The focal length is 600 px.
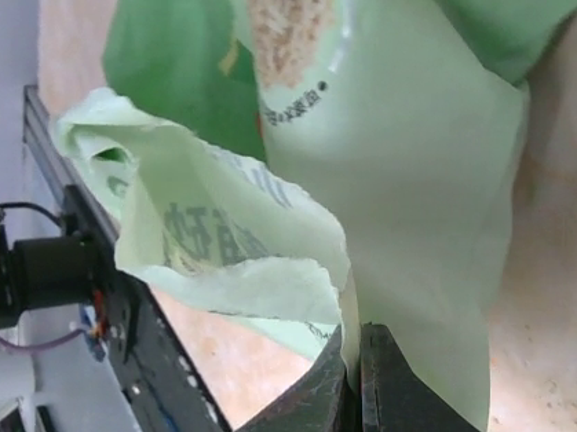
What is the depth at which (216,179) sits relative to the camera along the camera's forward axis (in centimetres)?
16.0

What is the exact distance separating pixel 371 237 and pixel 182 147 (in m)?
0.055

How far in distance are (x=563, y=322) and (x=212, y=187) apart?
0.111 metres

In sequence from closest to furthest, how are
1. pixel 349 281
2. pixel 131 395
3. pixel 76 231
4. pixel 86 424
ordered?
pixel 349 281, pixel 131 395, pixel 76 231, pixel 86 424

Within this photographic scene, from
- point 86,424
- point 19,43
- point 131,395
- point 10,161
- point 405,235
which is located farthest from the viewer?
point 10,161

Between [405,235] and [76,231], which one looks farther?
[76,231]

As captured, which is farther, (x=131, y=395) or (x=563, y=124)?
(x=131, y=395)

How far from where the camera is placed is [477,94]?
15.2 cm

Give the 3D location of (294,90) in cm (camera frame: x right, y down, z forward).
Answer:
(0.2, -3.2, 15.6)

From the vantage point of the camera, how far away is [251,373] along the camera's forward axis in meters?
0.349

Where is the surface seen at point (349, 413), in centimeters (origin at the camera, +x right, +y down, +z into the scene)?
(0.9, 3.0, 8.7)

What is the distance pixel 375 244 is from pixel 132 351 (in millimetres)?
414

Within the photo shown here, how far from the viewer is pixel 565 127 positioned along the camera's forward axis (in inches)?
6.55

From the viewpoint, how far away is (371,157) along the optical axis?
0.150 meters

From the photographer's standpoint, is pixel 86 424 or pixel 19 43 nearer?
pixel 86 424

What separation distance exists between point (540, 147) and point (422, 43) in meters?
0.056

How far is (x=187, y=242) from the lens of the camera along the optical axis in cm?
16.4

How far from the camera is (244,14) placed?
0.172 metres

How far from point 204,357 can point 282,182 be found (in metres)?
0.284

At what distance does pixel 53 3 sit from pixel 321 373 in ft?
2.077

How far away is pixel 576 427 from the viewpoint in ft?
0.554

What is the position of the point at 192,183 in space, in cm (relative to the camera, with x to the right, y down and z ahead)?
(-2.5, -0.8, 16.4)

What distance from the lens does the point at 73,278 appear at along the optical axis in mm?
550
